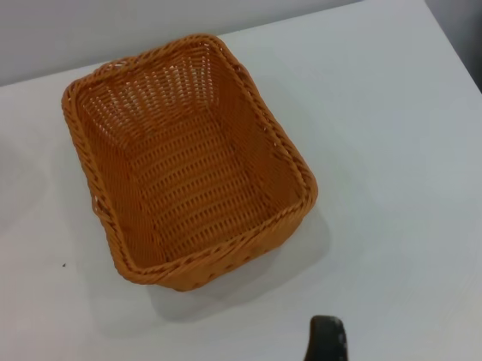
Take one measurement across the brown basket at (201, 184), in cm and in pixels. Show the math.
Real span ≈ 19.7 cm
Opposite edges: (93, 206), (270, 114)
Span in pixels = sqrt((270 - 93)^2 + (206 - 114)^2) = 199 px
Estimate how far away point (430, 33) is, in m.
0.704
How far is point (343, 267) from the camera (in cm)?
52.8
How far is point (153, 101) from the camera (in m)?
0.647
